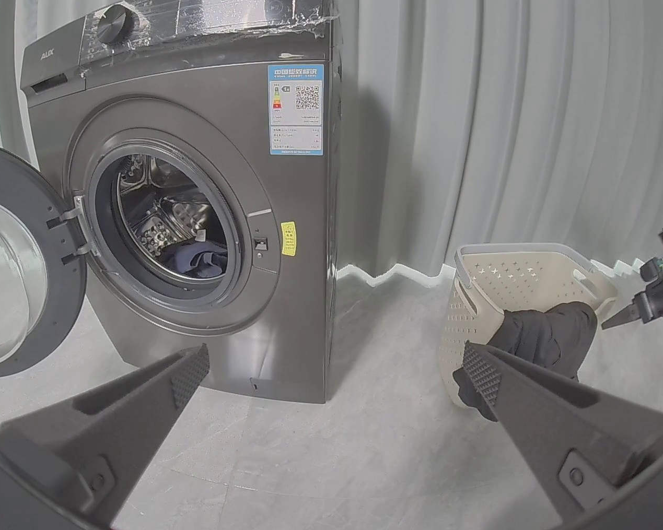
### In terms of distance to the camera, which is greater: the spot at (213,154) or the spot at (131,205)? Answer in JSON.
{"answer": "spot at (131,205)"}

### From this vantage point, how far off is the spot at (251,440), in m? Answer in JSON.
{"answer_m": 0.586}

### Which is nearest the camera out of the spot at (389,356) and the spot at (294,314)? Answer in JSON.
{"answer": "spot at (294,314)"}

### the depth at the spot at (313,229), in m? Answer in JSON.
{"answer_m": 0.379}

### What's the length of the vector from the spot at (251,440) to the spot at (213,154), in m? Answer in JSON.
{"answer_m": 0.623}

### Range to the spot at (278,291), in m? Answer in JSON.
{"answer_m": 0.450}

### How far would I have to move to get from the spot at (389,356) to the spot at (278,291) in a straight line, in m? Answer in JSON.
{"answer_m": 0.498}

